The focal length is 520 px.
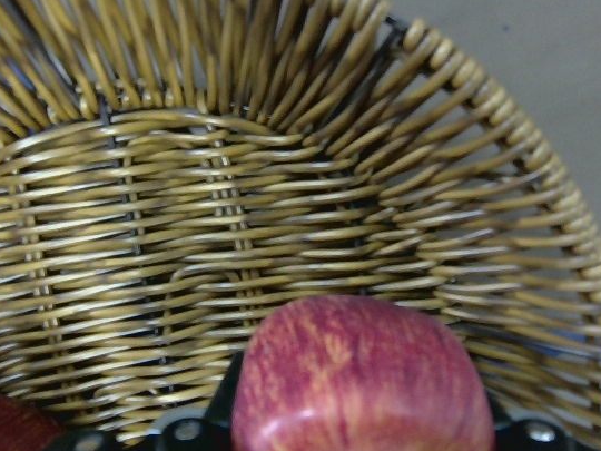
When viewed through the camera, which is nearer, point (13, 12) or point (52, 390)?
point (13, 12)

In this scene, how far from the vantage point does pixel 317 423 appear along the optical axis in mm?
100

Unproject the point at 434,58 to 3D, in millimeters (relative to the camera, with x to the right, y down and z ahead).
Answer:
(28, -35, 109)

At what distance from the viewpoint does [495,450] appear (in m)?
0.107

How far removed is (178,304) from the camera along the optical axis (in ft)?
0.516

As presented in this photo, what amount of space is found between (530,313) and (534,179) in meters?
0.042

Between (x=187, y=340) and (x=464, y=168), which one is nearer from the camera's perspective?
(x=464, y=168)

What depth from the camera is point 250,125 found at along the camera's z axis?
0.478 ft

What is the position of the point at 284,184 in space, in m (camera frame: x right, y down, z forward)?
(-0.005, -0.012, 0.151)

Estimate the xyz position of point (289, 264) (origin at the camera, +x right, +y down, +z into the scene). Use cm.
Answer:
(-0.3, 1.2, 15.7)

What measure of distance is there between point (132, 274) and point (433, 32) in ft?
0.347

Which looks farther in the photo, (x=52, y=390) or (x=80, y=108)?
(x=52, y=390)

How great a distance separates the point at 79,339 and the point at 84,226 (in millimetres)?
35

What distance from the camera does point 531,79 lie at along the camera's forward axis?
149 millimetres

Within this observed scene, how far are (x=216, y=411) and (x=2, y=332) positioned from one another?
0.086 m

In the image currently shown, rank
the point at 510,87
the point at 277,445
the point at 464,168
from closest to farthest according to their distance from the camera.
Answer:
the point at 277,445
the point at 464,168
the point at 510,87

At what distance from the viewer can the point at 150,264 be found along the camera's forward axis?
156mm

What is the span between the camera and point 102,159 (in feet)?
0.478

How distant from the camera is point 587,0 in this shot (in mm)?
144

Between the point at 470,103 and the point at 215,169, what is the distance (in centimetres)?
7.1

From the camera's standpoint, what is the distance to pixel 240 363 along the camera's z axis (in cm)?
13.0

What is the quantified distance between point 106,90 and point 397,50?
7.7 centimetres

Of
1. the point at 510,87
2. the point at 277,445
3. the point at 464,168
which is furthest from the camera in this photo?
the point at 510,87
